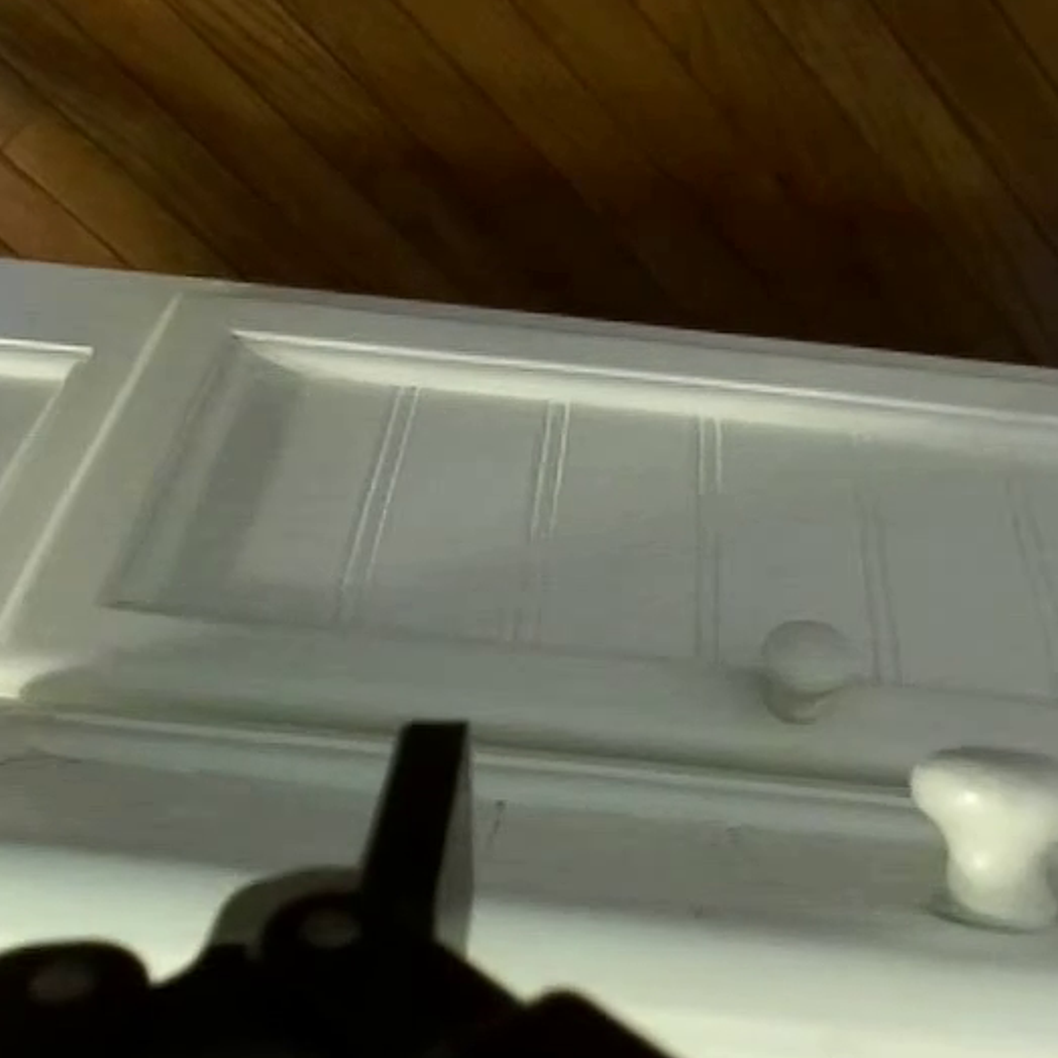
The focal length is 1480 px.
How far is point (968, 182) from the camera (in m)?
1.00
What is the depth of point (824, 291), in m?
1.05
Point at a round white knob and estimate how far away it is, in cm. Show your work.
Location: (1004, 800)
Opposite edges: (1004, 750), (1004, 927)
Size in pixels = 927 - 750 = 177 px
Actual size ≈ 2.8 cm
Depth = focal length × actual size / size in pixels = 1480 × 2.8 / 177 = 23.4 cm
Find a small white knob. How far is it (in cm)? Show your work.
Location: (808, 655)
Opposite edges: (766, 700), (839, 631)
Size in pixels = √((839 - 766)² + (700 - 631)²) = 100 px
Actual size ≈ 2.8 cm
Depth = focal length × actual size / size in pixels = 1480 × 2.8 / 100 = 41.4 cm
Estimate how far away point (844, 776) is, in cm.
39.0
